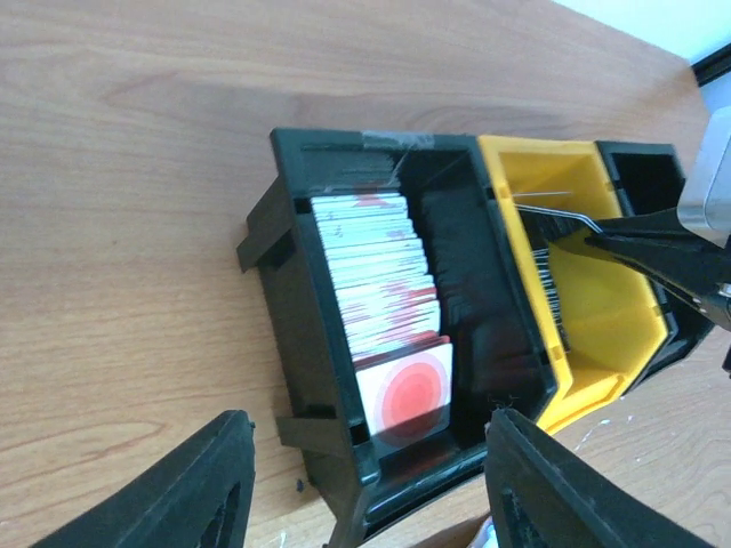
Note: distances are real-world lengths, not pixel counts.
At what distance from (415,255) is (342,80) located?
0.461 feet

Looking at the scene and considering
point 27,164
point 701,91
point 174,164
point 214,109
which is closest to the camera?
point 27,164

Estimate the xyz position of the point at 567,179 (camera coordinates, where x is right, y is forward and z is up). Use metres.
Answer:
(0.146, 0.316, 0.068)

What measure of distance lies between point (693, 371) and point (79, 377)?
20.72 inches

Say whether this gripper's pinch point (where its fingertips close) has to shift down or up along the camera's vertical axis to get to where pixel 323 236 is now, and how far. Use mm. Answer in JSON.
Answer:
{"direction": "up", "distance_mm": 55}

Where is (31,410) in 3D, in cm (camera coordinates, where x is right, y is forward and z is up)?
(-13.3, 17.8, -5.5)

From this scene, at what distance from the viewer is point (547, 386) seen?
21.9 centimetres

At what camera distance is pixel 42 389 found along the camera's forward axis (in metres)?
0.182

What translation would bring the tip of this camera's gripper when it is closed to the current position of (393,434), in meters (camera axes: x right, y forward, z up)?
(0.016, 0.142, -0.050)

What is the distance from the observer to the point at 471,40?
404 mm

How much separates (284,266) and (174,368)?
2.80 inches

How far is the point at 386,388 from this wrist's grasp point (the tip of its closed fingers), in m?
0.137

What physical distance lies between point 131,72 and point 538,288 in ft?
0.803

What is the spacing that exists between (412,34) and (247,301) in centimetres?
26.8

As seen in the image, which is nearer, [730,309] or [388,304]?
[730,309]

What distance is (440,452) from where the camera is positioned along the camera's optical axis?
0.230 m

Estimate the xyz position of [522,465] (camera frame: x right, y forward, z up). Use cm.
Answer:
(2.8, 7.6, -3.3)

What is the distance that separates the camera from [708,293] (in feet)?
0.590

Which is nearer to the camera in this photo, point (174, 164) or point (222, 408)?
point (222, 408)

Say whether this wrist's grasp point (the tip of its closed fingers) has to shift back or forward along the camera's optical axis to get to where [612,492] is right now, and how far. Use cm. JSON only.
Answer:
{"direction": "back", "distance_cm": 3.5}

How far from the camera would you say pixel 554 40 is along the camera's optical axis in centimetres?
48.5

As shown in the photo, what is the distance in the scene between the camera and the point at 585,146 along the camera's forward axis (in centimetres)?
30.1

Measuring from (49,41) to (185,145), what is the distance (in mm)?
78

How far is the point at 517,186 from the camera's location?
1.059 feet

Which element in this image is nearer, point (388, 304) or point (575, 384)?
point (388, 304)

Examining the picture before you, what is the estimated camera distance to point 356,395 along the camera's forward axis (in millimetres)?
165

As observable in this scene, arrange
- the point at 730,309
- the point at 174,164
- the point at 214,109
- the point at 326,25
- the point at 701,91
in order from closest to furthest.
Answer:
the point at 730,309 → the point at 174,164 → the point at 214,109 → the point at 326,25 → the point at 701,91
